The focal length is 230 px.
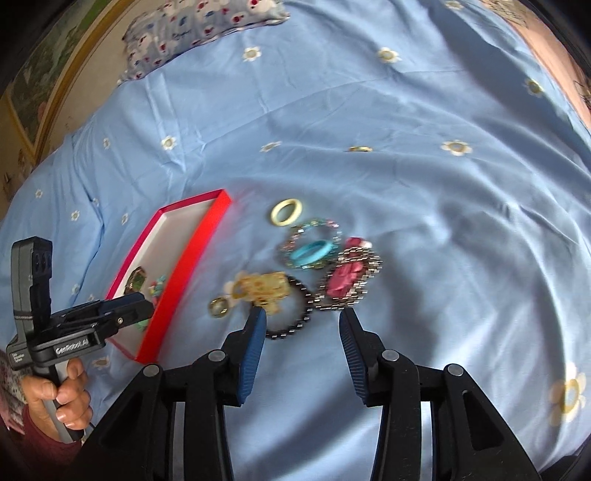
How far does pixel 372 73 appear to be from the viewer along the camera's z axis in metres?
0.342

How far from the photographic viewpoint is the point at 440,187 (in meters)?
0.194

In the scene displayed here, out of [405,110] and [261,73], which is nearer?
[405,110]

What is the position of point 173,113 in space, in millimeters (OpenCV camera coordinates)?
(-354, -390, 471)

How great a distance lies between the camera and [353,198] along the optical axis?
23.1 cm

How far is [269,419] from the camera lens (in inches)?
4.99

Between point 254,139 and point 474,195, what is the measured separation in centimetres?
44.0

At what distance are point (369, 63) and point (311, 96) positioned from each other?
152 mm

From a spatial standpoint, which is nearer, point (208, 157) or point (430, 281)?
point (430, 281)

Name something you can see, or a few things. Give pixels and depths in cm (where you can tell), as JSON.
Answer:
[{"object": "patterned pillow", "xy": [200, 29]}, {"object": "blue flowered bed sheet", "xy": [405, 185], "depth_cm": 21.7}]

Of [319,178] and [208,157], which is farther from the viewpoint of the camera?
[208,157]

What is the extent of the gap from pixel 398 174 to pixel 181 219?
0.382 m

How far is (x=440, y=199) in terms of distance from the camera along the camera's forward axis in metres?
0.190

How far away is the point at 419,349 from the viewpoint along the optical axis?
4.68 inches

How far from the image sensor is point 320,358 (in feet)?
0.489

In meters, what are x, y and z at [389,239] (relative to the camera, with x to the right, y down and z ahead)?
(0.079, -0.012, 0.191)

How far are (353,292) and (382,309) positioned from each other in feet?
0.092

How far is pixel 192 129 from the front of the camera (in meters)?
0.492
